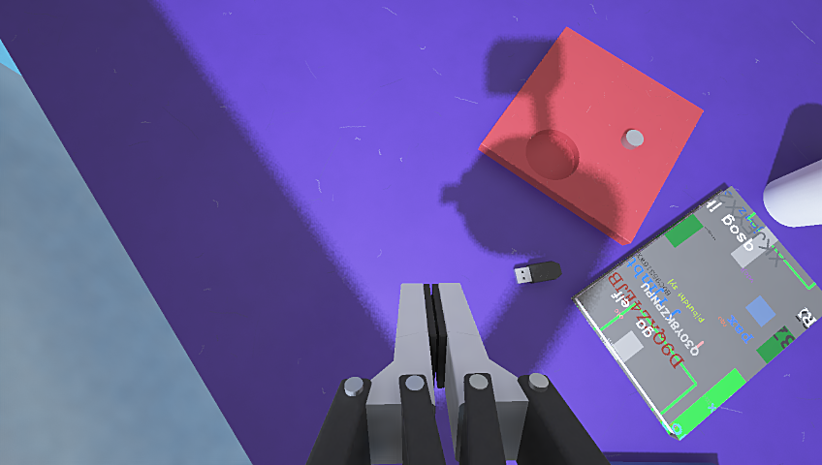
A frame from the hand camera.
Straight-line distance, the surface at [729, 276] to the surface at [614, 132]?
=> 15 cm
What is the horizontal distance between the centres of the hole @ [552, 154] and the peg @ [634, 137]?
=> 7 cm
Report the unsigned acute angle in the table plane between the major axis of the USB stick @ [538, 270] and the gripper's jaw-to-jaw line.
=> 8°
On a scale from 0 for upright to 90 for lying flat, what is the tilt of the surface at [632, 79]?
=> 90°
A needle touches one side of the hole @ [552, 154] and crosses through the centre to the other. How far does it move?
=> 5 cm
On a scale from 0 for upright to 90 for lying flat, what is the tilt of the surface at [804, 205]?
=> 6°
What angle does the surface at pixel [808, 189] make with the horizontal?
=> 84°
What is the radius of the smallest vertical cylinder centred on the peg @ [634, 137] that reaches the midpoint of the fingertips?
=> 24 cm
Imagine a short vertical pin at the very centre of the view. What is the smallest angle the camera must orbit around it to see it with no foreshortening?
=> 77°
